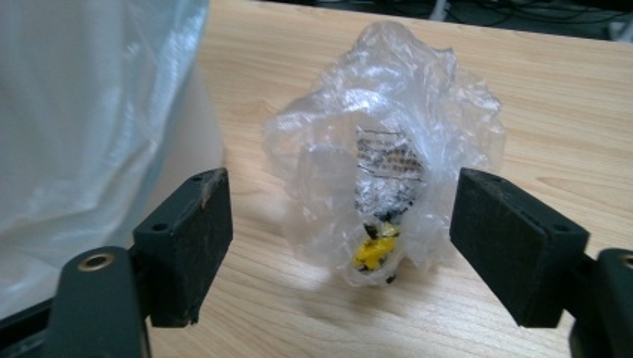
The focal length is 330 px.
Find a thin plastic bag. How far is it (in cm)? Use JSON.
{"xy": [372, 142], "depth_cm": 13.8}
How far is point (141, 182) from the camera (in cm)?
10.6
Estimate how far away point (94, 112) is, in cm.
8.5
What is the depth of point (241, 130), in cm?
23.5
